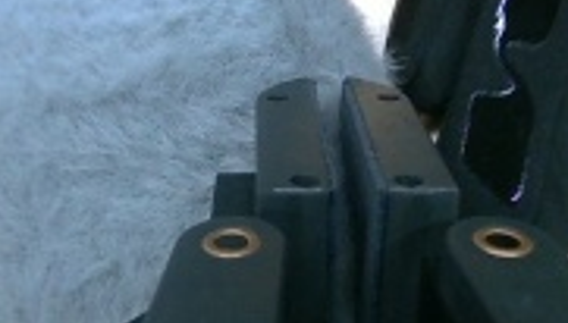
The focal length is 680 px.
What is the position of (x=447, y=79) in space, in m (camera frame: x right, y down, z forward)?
(0.029, -0.015, 0.123)

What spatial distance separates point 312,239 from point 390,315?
1.4cm

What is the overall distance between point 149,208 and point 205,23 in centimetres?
4.0

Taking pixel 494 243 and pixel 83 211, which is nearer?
pixel 494 243

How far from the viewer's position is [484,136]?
0.382 feet

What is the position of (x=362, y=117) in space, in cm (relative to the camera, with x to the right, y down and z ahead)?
(1.2, -0.7, 10.1)

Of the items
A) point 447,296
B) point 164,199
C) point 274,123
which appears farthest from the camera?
point 164,199

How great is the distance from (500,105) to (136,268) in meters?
0.068

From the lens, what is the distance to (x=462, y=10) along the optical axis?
124mm

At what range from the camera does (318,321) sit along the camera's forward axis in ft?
0.281

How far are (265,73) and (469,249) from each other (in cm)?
6.6

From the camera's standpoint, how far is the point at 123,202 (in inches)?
4.75

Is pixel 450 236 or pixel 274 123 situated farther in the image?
pixel 274 123

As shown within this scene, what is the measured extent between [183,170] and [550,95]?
0.065 m

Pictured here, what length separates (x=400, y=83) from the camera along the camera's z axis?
5.02 inches

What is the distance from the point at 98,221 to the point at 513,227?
0.071 m

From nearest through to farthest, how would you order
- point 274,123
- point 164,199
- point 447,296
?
point 447,296, point 274,123, point 164,199

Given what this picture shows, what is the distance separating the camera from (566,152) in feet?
0.376

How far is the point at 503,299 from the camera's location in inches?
2.60

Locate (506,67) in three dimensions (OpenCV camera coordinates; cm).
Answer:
(3.9, -1.6, 11.9)

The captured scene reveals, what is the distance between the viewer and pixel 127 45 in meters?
0.134

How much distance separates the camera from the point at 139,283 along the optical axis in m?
0.113

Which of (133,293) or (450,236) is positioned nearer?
(450,236)
